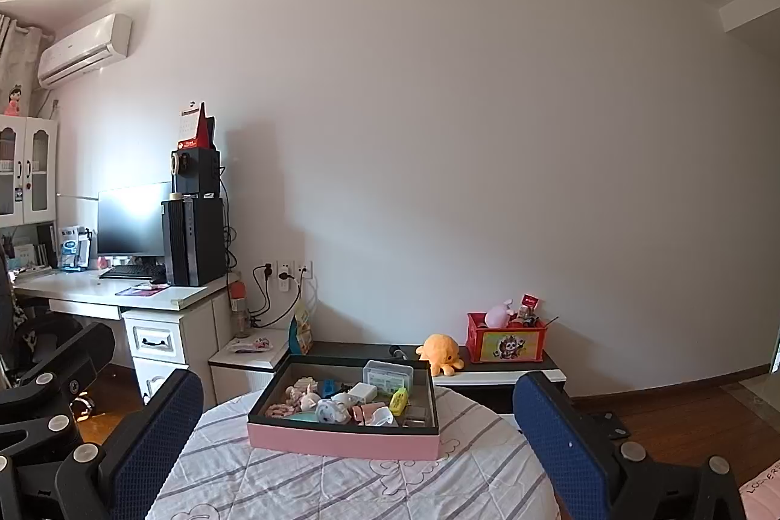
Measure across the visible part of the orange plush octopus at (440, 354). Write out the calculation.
Actual size ~ 19.0 cm
Opposite edges: (427, 337), (455, 374)
Apparent size = sqrt((455 - 427)**2 + (374 - 337)**2) = 46 px
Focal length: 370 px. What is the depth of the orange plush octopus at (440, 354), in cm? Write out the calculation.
Distance from the camera = focal length * actual size / apparent size = 370 * 19.0 / 46 = 152.8 cm
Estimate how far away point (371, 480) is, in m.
0.447
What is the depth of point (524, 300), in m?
1.631
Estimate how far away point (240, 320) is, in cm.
169.9
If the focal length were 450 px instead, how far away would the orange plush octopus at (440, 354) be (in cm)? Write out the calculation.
Distance from the camera = focal length * actual size / apparent size = 450 * 19.0 / 46 = 185.9 cm
